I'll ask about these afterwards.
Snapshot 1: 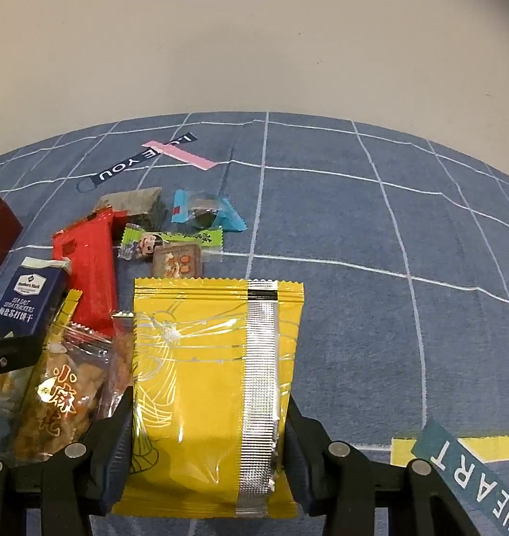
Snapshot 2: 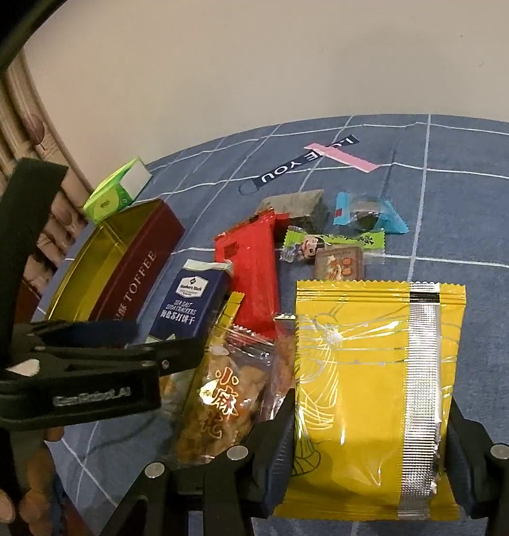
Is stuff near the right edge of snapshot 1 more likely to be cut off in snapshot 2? yes
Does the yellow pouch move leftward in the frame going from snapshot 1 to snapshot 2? no
